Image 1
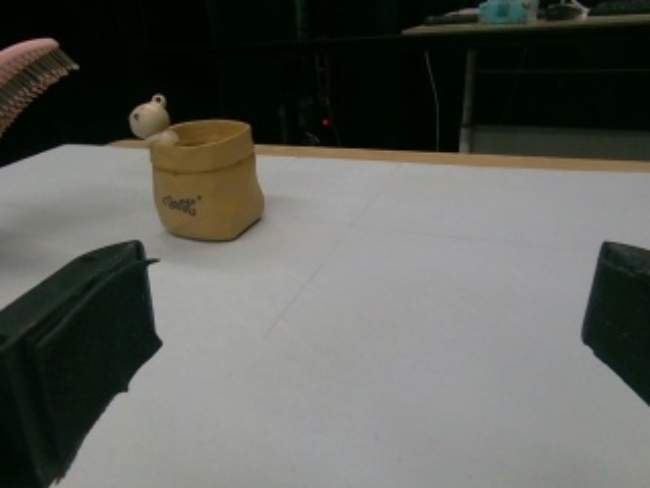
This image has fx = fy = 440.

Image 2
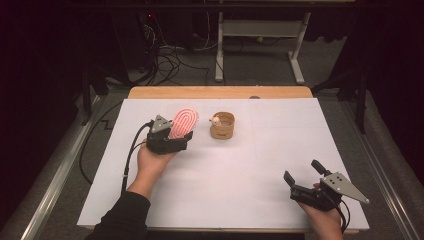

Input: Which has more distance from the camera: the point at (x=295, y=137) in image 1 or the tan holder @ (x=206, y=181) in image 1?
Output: The point at (x=295, y=137) in image 1, by depth.
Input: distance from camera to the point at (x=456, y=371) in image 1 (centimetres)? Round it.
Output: The camera is 21 cm from the point at (x=456, y=371) in image 1.
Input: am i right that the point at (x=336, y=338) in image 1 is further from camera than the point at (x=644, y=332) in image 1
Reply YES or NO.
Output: YES
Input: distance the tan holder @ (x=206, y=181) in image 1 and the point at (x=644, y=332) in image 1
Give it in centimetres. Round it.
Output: That's roughly 28 cm.
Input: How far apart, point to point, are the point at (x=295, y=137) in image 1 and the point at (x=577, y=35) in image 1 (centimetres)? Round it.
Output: It's about 126 cm.
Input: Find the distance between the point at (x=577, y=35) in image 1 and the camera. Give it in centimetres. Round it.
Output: Looks like 96 cm.
